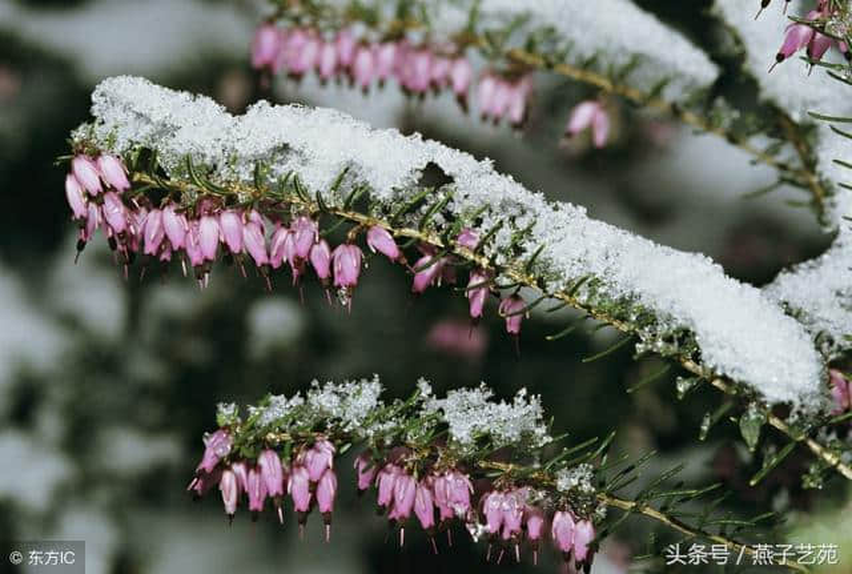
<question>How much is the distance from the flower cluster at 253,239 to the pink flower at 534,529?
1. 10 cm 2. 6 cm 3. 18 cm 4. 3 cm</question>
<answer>2. 6 cm</answer>
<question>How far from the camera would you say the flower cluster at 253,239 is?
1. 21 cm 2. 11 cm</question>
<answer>1. 21 cm</answer>
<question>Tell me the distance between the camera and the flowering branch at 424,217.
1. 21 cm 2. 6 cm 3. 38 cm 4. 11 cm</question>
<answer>1. 21 cm</answer>
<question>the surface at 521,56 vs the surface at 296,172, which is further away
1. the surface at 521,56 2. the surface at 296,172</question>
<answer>1. the surface at 521,56</answer>
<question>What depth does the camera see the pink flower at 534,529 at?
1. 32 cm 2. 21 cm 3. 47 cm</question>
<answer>2. 21 cm</answer>
